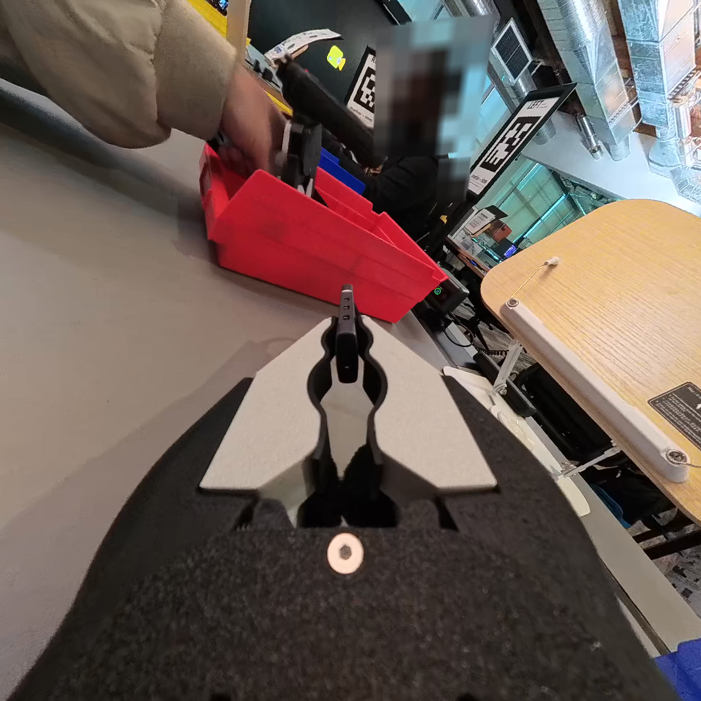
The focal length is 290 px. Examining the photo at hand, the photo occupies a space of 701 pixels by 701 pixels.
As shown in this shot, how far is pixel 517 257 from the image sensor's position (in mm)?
393

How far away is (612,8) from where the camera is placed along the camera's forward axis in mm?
2976

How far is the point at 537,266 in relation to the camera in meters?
0.376

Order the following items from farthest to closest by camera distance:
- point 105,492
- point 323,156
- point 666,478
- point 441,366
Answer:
point 323,156
point 441,366
point 666,478
point 105,492

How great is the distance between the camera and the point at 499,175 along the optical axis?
818 mm

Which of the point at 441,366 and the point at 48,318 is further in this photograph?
the point at 441,366

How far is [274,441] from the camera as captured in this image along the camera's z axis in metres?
0.074

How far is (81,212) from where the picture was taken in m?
0.234

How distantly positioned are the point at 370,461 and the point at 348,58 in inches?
161.48

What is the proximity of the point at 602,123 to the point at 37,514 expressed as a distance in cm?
589.1

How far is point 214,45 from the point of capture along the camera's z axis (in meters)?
0.247

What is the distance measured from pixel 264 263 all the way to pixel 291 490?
275mm

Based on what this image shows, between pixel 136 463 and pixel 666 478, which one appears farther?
pixel 666 478

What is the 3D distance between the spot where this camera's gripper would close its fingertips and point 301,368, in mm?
59

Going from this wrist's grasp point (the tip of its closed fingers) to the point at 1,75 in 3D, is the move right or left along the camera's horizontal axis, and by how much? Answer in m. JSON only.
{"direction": "left", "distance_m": 0.286}

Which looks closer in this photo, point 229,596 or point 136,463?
point 229,596

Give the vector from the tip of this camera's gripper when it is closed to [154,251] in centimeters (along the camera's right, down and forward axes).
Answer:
(-16.8, -7.0, 10.1)

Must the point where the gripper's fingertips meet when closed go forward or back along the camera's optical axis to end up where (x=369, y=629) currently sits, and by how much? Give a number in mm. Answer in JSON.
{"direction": "back", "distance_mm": 111}

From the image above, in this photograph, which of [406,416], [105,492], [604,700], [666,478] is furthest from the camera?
[666,478]

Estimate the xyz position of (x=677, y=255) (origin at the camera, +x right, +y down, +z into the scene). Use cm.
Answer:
(35.4, -10.3, 31.8)

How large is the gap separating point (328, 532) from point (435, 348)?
470 millimetres

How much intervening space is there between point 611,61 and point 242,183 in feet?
16.485

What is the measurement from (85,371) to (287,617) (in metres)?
0.172

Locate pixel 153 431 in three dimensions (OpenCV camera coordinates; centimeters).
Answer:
(-10.2, 4.2, 15.2)

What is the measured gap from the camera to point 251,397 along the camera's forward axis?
8.7 cm

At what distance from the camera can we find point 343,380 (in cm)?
12.2

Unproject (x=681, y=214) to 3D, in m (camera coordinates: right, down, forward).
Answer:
(0.379, -0.156, 0.337)
